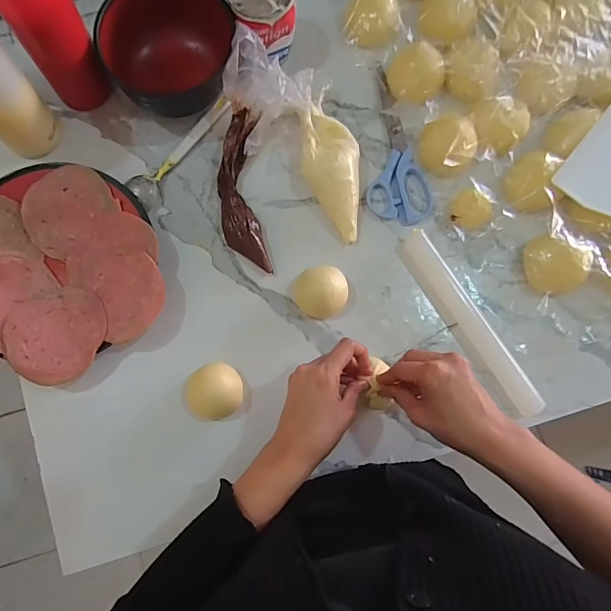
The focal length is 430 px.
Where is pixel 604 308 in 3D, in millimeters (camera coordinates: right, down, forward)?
(318, 5, 493)

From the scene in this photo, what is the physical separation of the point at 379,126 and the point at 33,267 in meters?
0.423

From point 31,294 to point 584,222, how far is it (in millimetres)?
602

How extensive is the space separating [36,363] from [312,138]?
375 millimetres

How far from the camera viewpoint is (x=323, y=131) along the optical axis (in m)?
0.492

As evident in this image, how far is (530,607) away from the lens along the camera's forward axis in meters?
0.203

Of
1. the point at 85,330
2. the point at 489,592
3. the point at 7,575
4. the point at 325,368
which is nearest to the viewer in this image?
the point at 489,592

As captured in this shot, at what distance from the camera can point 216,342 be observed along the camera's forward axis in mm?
468

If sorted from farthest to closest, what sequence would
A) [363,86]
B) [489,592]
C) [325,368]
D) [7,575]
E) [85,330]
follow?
[7,575] > [363,86] > [85,330] > [325,368] > [489,592]

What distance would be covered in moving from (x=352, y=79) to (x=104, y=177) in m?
0.311

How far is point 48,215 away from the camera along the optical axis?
466 millimetres

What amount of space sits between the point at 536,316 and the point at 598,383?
0.100m

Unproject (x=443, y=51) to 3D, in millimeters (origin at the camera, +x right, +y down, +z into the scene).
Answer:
(152, -284, 518)

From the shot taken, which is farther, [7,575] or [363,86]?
[7,575]

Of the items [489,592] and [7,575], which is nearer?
[489,592]

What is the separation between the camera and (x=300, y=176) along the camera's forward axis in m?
0.511

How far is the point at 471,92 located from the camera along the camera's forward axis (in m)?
0.501

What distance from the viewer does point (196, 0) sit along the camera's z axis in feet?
1.531

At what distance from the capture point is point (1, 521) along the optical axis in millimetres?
1162

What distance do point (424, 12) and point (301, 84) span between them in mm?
183

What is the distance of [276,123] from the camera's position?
505 millimetres

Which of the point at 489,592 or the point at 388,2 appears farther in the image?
the point at 388,2

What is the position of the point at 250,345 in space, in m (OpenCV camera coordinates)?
(-0.062, 0.045, 0.468)
